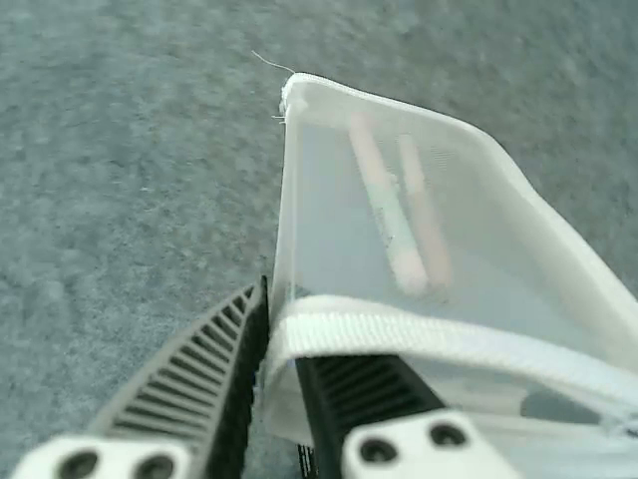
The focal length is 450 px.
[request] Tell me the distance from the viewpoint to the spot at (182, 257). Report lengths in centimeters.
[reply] The range from the camera to the spot at (182, 257) is 25.1 cm.
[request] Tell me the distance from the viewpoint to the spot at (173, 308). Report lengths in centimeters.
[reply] The range from the camera to the spot at (173, 308) is 25.0 cm.
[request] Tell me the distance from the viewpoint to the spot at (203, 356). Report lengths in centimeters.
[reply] The range from the camera to the spot at (203, 356) is 9.4 cm.
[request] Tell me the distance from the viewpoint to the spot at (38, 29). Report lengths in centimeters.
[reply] The range from the camera to the spot at (38, 29) is 24.3 cm.
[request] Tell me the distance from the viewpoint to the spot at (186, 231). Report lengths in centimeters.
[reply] The range from the camera to the spot at (186, 231) is 25.1 cm.
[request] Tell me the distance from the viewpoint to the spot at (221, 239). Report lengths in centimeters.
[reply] The range from the camera to the spot at (221, 239) is 25.4 cm.
